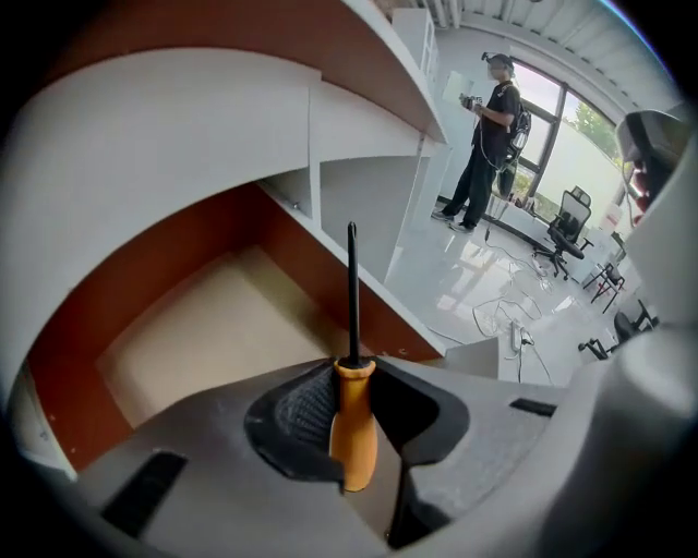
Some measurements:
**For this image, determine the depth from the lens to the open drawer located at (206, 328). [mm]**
138 mm

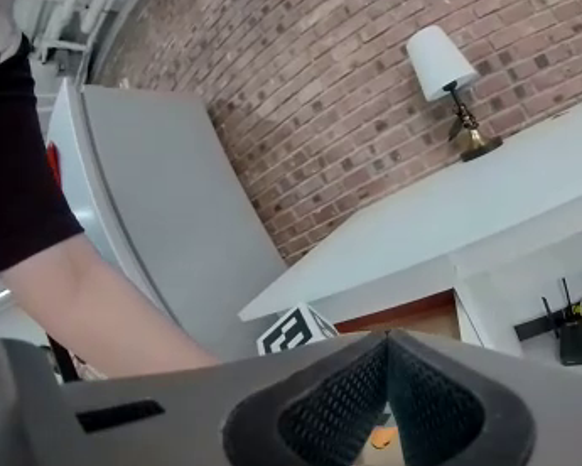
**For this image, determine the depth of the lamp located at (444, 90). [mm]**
534 mm

